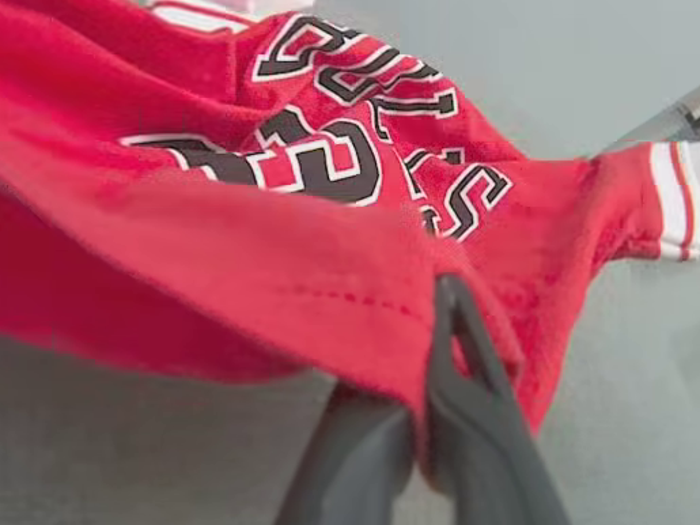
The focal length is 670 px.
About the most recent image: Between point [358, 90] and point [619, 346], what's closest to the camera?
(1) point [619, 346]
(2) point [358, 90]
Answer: (2)
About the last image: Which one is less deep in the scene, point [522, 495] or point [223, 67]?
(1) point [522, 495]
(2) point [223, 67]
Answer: (1)
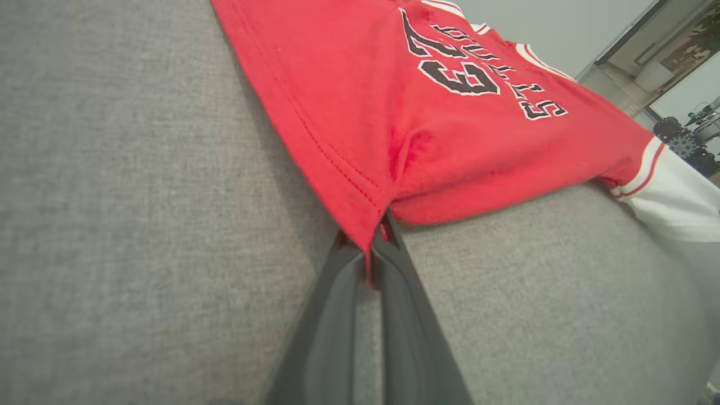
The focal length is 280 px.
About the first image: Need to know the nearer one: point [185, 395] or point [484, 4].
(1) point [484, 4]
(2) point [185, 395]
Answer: (2)
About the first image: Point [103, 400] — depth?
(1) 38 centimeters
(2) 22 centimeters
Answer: (2)
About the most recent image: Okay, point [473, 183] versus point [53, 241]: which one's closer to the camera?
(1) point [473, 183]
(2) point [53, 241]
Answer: (2)
